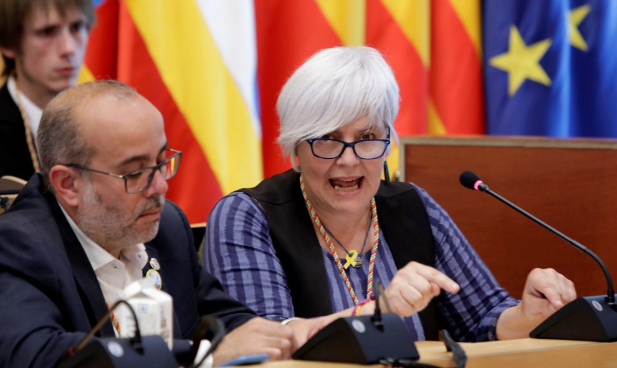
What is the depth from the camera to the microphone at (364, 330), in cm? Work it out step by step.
Edge pixels: (292, 355), (419, 355)
Actual size parallel to the image plane ~ 17.2 cm
Size in pixels = 419 - 292 = 127 px
Focal length ~ 3180 px
Depth = focal length * actual size / size in pixels = 3180 * 17.2 / 127 = 430.7 cm
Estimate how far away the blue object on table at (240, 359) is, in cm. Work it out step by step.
Edge pixels: (218, 365), (267, 360)
Actual size parallel to the image plane ~ 6.7 cm
Size in pixels = sqrt((267 - 218)**2 + (365 - 360)**2) = 49 px
Depth = focal length * actual size / size in pixels = 3180 * 6.7 / 49 = 434.8 cm
